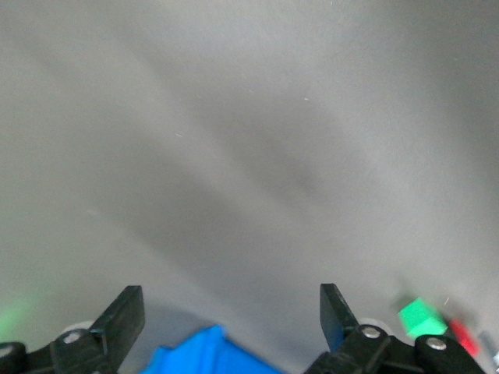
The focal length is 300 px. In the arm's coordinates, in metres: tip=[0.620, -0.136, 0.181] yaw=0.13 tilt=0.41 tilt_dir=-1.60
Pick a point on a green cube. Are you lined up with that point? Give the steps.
Green cube: at (421, 315)
Where the gripper would land: (253, 165)
Gap right in the picture ≈ 0.222 m
Gap up in the picture ≈ -0.207 m
Picture right, in the arm's axes = (cos(yaw), sin(yaw)) = (cos(0.13), sin(0.13)) = (0.992, 0.130)
Picture up, in the arm's axes = (-sin(yaw), cos(yaw)) = (-0.130, 0.992)
Move = gap right × picture right + gap up × picture up = 0.222 × (0.992, 0.130) + (-0.207) × (-0.130, 0.992) = (0.247, -0.176) m
Target = tip + move = (0.620, -0.136) + (0.247, -0.176) = (0.867, -0.312) m
Length of the move = √(0.247² + (-0.176)²) = 0.303 m
Lined up (within 0.02 m)? 0.303 ≥ 0.02, so no
